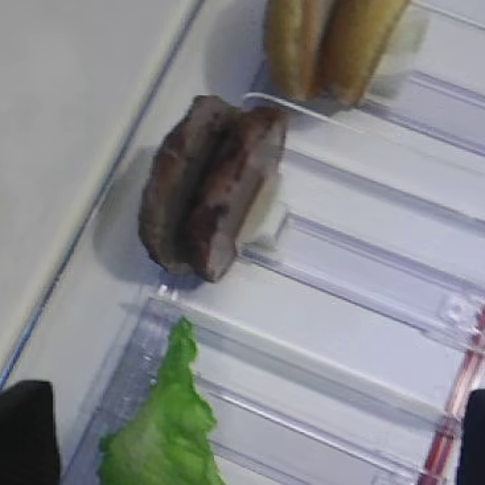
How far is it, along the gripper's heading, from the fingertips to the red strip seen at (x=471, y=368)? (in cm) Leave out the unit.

20.6

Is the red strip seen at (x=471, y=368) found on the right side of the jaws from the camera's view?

yes

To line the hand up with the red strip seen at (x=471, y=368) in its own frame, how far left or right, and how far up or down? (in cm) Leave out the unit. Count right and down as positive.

(11.3, 10.4)

